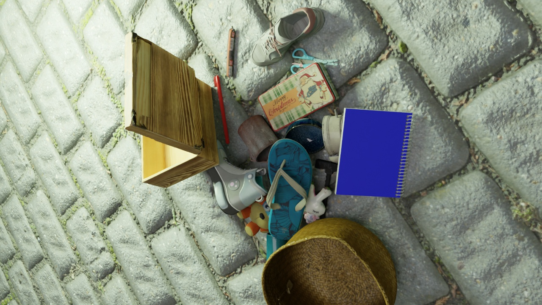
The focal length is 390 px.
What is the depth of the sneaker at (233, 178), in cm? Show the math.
Edge pixels: (220, 143), (221, 209)
Physical size across the view ~ 19.6 cm
Size in the image = sqrt((221 - 220)**2 + (209 - 143)**2) = 66 px
Distance = focal length * physical size / size in the image = 390 * 19.6 / 66 = 115.8 cm
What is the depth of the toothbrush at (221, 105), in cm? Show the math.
Edge pixels: (216, 75), (227, 144)
Physical size across the view ~ 21.7 cm
Size in the image = sqrt((227 - 216)**2 + (144 - 75)**2) = 70 px
Distance = focal length * physical size / size in the image = 390 * 21.7 / 70 = 120.9 cm
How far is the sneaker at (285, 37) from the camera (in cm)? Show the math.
Edge pixels: (252, 61), (321, 10)
Physical size across the view ~ 22.6 cm
Size in the image = sqrt((321 - 252)**2 + (61 - 10)**2) = 86 px
Distance = focal length * physical size / size in the image = 390 * 22.6 / 86 = 102.5 cm
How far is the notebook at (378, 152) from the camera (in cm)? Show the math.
Edge pixels: (378, 110), (369, 196)
Physical size across the view ~ 20.8 cm
Size in the image = sqrt((378 - 369)**2 + (196 - 110)**2) = 86 px
Distance = focal length * physical size / size in the image = 390 * 20.8 / 86 = 94.3 cm
